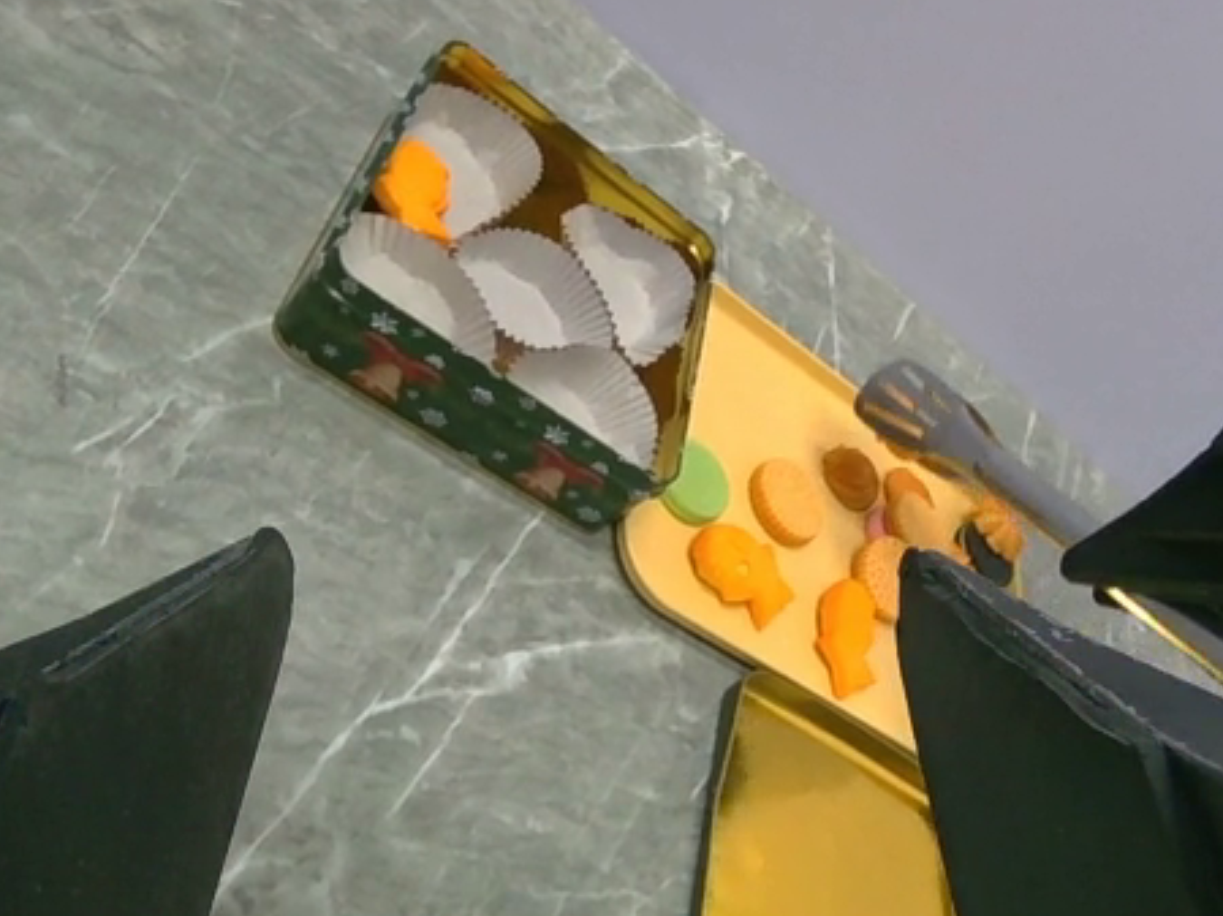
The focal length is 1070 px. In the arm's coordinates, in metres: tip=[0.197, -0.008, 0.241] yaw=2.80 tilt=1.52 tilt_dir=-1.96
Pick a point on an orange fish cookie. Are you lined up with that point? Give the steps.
Orange fish cookie: pixel (735, 564)
Going straight down, the gripper lands at: (75, 870)
Error right in the picture ≈ 0.245 m
Error up in the picture ≈ 0.177 m
Picture right, in the arm's axes = (cos(yaw), sin(yaw)) = (cos(2.80), sin(2.80)) = (-0.942, 0.335)
Picture up, in the arm's axes = (-sin(yaw), cos(yaw)) = (-0.335, -0.942)
Move = error right * picture right + error up * picture up = 0.245 * (-0.942, 0.335) + 0.177 * (-0.335, -0.942) = (-0.290, -0.085) m
Target = tip + move = (0.197, -0.008) + (-0.290, -0.085) = (-0.093, -0.093) m
Length of the move = sqrt((-0.290)^2 + (-0.085)^2) = 0.302 m
Lined up (within 0.02 m)? 0.302 >= 0.02, so no
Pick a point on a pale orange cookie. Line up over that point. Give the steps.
Pale orange cookie: pixel (784, 496)
Going straight down, the gripper lands at: (75, 870)
Error right in the picture ≈ 0.285 m
Error up in the picture ≈ 0.233 m
Picture right, in the arm's axes = (cos(yaw), sin(yaw)) = (cos(2.80), sin(2.80)) = (-0.942, 0.335)
Picture up, in the arm's axes = (-sin(yaw), cos(yaw)) = (-0.335, -0.942)
Move = error right * picture right + error up * picture up = 0.285 * (-0.942, 0.335) + 0.233 * (-0.335, -0.942) = (-0.347, -0.124) m
Target = tip + move = (0.197, -0.008) + (-0.347, -0.124) = (-0.150, -0.132) m
Length of the move = sqrt((-0.347)^2 + (-0.124)^2) = 0.368 m
Lined up before the move (within 0.02 m)? 0.368 >= 0.02, so no
